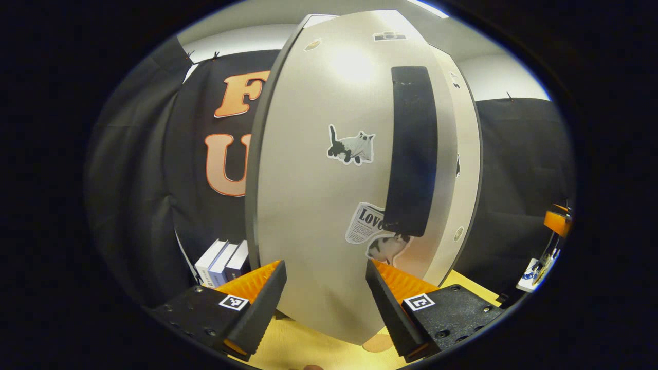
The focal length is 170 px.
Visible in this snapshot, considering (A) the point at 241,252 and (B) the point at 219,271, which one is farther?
(A) the point at 241,252

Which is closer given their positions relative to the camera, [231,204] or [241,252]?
[241,252]

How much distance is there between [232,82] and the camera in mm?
572

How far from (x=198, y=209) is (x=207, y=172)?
0.222 meters

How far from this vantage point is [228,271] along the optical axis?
0.256 m

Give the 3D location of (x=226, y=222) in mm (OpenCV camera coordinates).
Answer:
(-477, 186, 654)

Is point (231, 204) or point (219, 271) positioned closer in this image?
point (219, 271)

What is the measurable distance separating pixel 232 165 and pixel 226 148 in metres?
0.095

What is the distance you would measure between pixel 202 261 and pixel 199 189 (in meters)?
0.512

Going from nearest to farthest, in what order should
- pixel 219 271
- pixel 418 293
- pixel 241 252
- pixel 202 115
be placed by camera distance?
pixel 418 293 < pixel 219 271 < pixel 241 252 < pixel 202 115

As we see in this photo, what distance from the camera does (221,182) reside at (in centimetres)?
62.5

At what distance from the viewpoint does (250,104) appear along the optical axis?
23.67 inches

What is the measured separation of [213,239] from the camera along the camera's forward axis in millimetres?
651

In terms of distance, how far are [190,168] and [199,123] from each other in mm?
259

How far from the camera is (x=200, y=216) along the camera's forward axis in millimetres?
622

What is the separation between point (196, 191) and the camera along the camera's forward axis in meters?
0.605

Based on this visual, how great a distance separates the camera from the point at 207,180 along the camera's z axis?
24.01 inches

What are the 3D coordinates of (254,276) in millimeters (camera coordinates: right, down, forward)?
(-59, 81, 103)

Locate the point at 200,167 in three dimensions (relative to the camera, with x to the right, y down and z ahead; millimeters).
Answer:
(-596, -104, 595)

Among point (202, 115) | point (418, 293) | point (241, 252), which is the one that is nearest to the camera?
point (418, 293)

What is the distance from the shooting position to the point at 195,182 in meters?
0.598

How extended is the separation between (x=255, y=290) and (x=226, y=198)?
0.687m

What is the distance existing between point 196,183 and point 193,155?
0.505 feet
